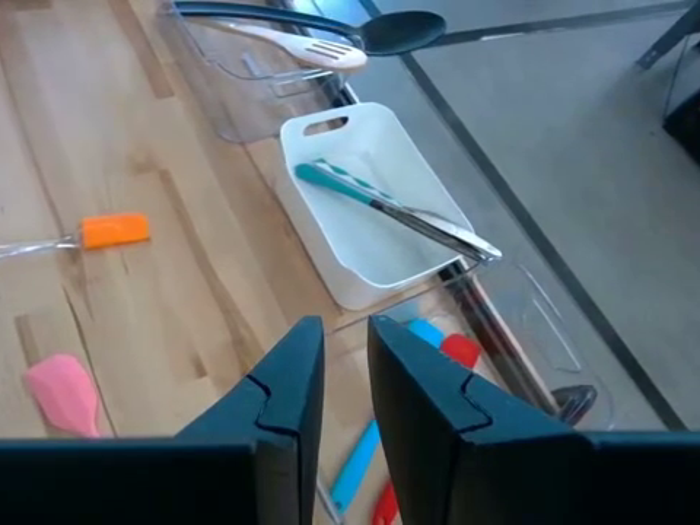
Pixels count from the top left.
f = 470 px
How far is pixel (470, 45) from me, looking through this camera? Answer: 229.8 cm
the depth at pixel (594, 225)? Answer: 198.9 cm
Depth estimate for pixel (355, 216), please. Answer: 53.4 cm
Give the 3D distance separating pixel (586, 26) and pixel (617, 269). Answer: 155.6 cm
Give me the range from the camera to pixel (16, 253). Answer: 40.3 cm
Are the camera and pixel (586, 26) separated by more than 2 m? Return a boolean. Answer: true
